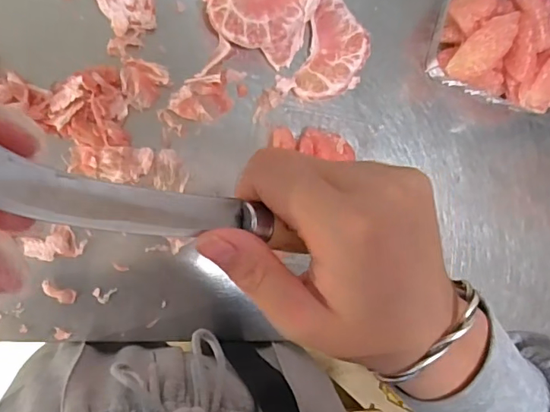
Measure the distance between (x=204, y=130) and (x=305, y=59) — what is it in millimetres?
126

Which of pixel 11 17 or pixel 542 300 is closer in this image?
pixel 11 17

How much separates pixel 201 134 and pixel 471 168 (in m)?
0.30

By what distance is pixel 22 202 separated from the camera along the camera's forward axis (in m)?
0.15

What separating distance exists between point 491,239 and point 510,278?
50mm

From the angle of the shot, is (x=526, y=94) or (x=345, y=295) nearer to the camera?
(x=345, y=295)

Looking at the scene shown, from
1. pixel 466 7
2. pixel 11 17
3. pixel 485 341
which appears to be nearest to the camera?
pixel 485 341

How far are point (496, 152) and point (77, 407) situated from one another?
19.59 inches

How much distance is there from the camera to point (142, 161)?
46.6 centimetres

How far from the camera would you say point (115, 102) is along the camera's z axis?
45.8cm

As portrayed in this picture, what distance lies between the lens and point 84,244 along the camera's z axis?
461 millimetres

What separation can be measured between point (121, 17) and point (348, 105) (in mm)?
241

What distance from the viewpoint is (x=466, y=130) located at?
56.3cm

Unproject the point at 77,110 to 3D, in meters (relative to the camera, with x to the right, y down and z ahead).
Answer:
(-0.182, -0.088, 0.446)

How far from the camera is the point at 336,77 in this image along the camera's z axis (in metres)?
0.50

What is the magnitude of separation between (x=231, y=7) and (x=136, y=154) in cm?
16.0

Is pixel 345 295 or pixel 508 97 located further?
pixel 508 97

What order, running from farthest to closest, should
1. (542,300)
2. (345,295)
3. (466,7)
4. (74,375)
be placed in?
(542,300) > (466,7) > (74,375) > (345,295)

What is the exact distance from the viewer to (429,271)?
21.7 centimetres

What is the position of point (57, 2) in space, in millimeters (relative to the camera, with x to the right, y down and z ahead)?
(-205, -191, 462)

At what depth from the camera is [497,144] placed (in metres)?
0.58

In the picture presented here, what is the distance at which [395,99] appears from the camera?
1.797 feet

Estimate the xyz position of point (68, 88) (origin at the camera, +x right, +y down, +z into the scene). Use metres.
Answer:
(-0.186, -0.106, 0.439)
